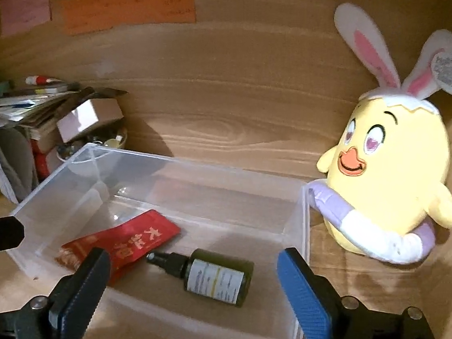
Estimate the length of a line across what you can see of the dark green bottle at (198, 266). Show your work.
Real span ~ 3.7 cm
Edges: (191, 292), (204, 249)
Span in pixels = sqrt((204 - 191)**2 + (292 - 249)**2) = 45 px
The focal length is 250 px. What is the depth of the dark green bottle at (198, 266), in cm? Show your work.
Depth = focal length * real span / span in pixels = 250 * 3.7 / 45 = 20.6 cm
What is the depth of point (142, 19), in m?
0.273
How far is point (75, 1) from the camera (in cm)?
26.6
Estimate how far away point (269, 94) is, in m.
0.295
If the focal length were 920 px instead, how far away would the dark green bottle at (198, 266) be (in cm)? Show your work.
Depth = focal length * real span / span in pixels = 920 * 3.7 / 45 = 75.6 cm
